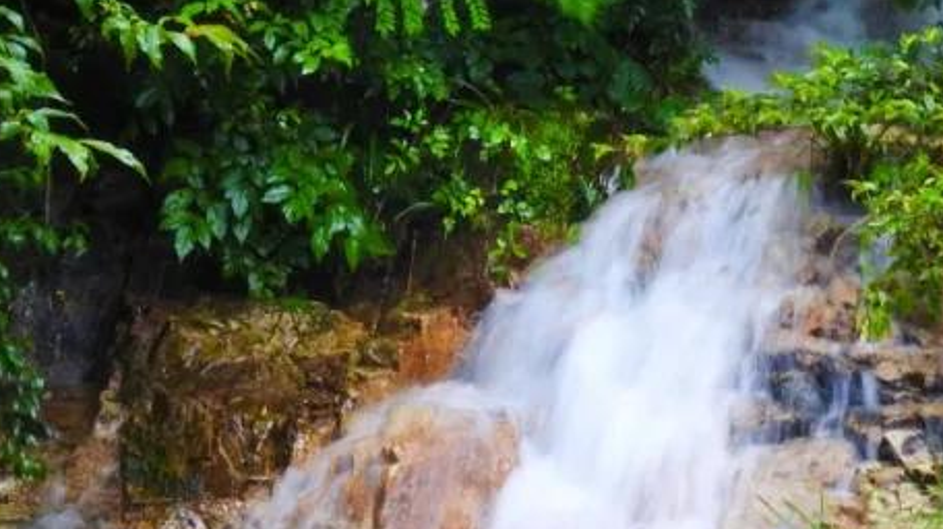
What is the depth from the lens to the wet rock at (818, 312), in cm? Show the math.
Edges: (780, 309), (859, 309)
True size across the view ≈ 30.0 cm
Size in pixels = 859 - 780 = 79 px
Focal length ≈ 1540 px
Distance = focal length · true size / size in pixels = 1540 · 30.0 / 79 = 584.8 cm
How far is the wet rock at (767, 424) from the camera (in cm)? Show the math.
Edges: (732, 422), (813, 425)
True size across the view ≈ 28.4 cm
Size in pixels = √((813 - 732)² + (425 - 422)²) = 81 px
Distance = focal length · true size / size in pixels = 1540 · 28.4 / 81 = 540.0 cm
